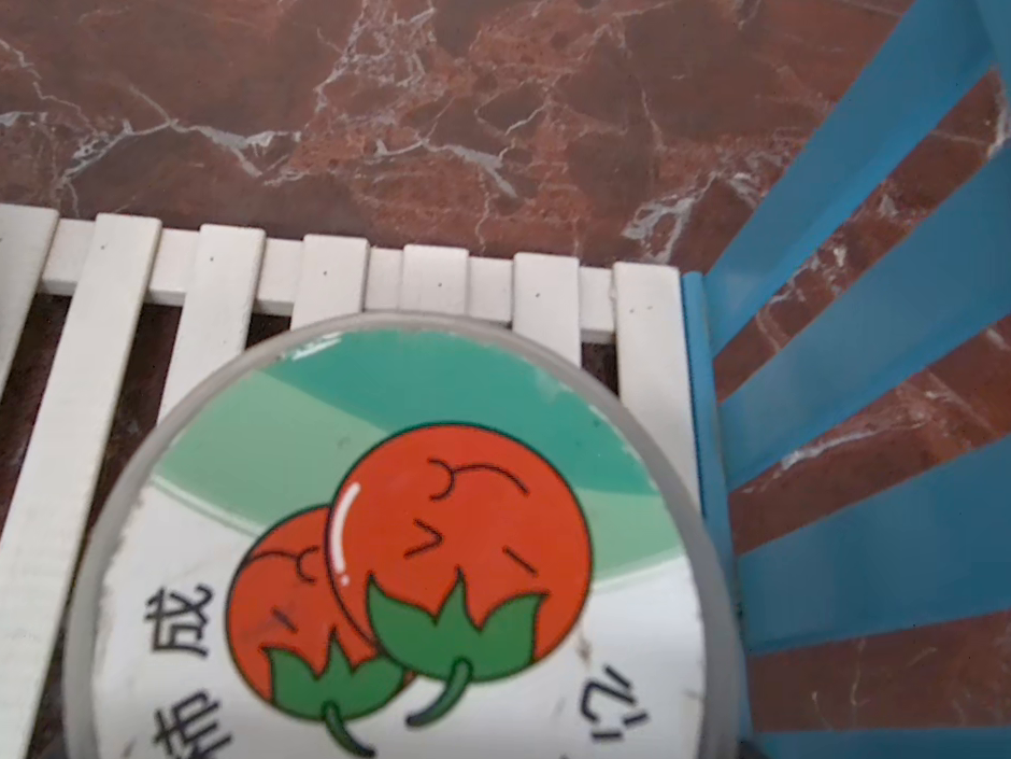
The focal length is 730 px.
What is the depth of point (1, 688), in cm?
16.4
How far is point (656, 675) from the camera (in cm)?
8.4
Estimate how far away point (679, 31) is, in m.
0.28
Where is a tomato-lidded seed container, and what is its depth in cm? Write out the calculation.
Location: (402, 672)
Edges: (65, 654), (737, 654)
Span in the image = 737 − 65 = 672 px
Actual span ≈ 8.0 cm
Distance = focal length × actual span / span in the image = 730 × 8.0 / 672 = 8.7 cm
